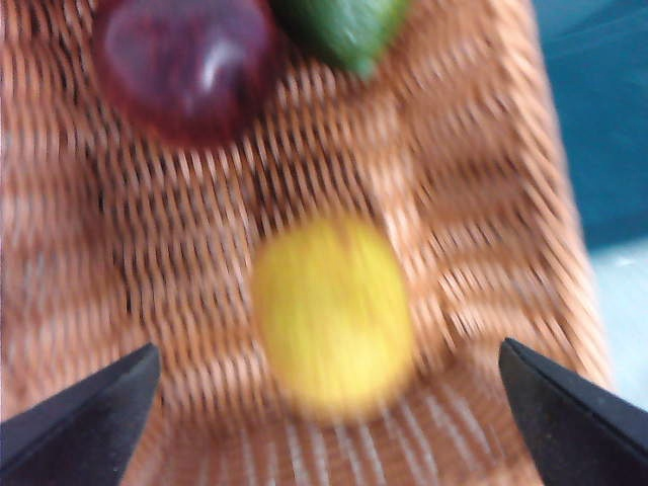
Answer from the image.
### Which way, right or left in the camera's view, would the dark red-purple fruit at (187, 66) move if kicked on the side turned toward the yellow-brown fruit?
left

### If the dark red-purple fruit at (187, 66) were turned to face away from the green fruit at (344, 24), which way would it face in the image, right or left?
left

